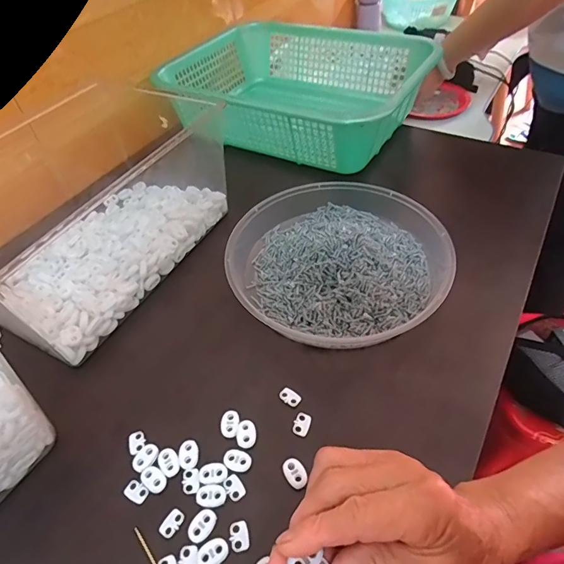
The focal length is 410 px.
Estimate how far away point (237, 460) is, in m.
0.327
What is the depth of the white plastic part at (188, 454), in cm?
33.5
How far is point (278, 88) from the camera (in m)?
0.608
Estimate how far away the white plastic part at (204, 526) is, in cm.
30.0
